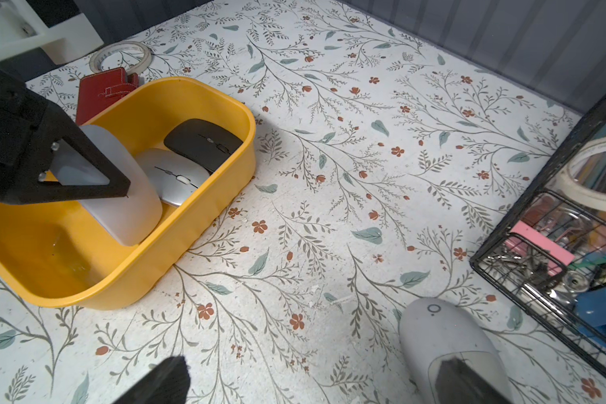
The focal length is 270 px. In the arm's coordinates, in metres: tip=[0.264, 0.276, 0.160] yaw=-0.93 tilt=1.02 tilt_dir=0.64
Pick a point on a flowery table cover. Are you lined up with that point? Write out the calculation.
Flowery table cover: at (402, 145)
Spot straight below the gripper: (315, 388)
Error right in the image: about 0.112 m
Error up in the image: about 0.259 m
Image right, in the arm's axes = (cos(yaw), sin(yaw)) = (cos(-0.93), sin(-0.93)) = (0.598, -0.802)
Image up, in the arm's axes = (-sin(yaw), cos(yaw)) = (0.802, 0.598)
Move = error right * image right + error up * image up = 0.112 * (0.598, -0.802) + 0.259 * (0.802, 0.598) = (0.275, 0.065) m
Goal = tip + move = (0.264, 0.276) + (0.275, 0.065) = (0.539, 0.341) m
Length of the move = sqrt(0.275^2 + 0.065^2) = 0.283 m
Lined up (within 0.02 m)? 0.283 >= 0.02, so no
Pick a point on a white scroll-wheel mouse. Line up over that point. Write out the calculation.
White scroll-wheel mouse: at (442, 334)
Spot straight below the gripper: (315, 388)
Error right in the image: about 0.100 m
Error up in the image: about 0.034 m
Image right, in the arm's axes = (cos(yaw), sin(yaw)) = (cos(-0.93), sin(-0.93)) = (0.598, -0.802)
Image up, in the arm's axes = (-sin(yaw), cos(yaw)) = (0.802, 0.598)
Move = error right * image right + error up * image up = 0.100 * (0.598, -0.802) + 0.034 * (0.802, 0.598) = (0.087, -0.060) m
Goal = tip + move = (0.264, 0.276) + (0.087, -0.060) = (0.351, 0.216) m
Length of the move = sqrt(0.087^2 + (-0.060)^2) = 0.106 m
Already lined up (within 0.02 m)? 0.106 >= 0.02, so no
